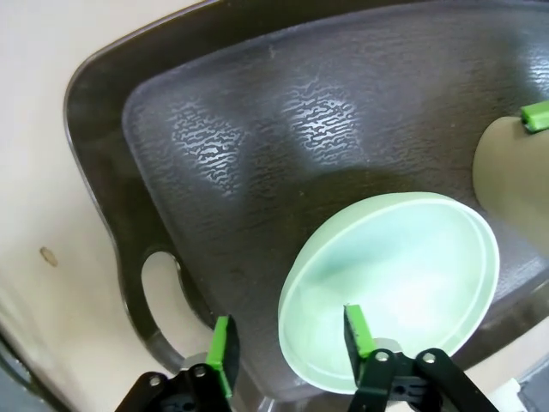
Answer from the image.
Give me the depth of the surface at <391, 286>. It's about 15.8 cm away.
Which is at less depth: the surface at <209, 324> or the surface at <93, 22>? It's the surface at <93, 22>.
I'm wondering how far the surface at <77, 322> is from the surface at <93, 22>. Estimated: 17.5 cm.
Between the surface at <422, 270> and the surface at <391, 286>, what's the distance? Somewhere around 1.9 cm.
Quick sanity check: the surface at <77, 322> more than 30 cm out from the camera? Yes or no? No.
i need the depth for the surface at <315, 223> 15.7 cm or so.
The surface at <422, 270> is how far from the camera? That's 15.1 cm.
